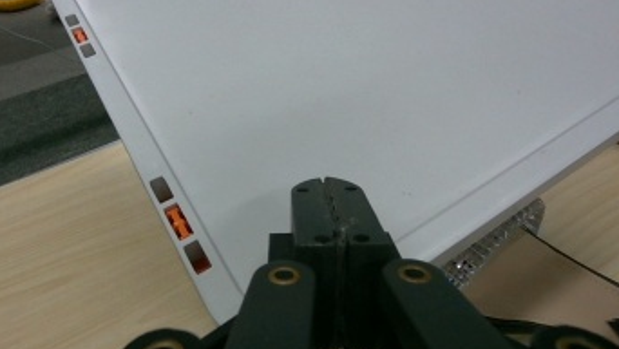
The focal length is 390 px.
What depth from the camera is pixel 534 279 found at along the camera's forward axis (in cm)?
28.1

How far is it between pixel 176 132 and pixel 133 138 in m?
0.013

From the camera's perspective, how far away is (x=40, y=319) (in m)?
0.259

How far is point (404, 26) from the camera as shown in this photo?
16.6 centimetres

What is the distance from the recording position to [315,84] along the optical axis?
142 millimetres

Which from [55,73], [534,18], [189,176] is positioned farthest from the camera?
[55,73]

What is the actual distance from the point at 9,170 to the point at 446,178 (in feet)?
4.375

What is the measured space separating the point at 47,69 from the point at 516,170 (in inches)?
64.02

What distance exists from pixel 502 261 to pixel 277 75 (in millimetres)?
231

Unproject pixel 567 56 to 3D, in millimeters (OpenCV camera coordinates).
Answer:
(96, -44, 152)

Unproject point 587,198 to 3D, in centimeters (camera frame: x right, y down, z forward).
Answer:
(22.2, 1.9, 32.1)

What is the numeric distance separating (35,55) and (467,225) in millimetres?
1729

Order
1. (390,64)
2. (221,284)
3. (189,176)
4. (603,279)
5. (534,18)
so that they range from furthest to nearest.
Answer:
1. (603,279)
2. (534,18)
3. (390,64)
4. (189,176)
5. (221,284)

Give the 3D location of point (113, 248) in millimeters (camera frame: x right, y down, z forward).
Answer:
(-150, 57, 291)

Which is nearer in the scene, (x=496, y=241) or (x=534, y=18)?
(x=534, y=18)

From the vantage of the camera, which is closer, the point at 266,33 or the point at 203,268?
the point at 203,268

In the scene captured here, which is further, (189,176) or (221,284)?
(189,176)

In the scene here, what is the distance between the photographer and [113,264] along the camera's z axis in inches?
11.14

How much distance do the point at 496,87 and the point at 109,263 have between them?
0.276m

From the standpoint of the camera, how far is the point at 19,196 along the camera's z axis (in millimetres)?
318

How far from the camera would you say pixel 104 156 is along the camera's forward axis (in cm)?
34.3

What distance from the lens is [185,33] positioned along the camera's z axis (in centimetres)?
16.5

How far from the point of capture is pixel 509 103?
0.426ft
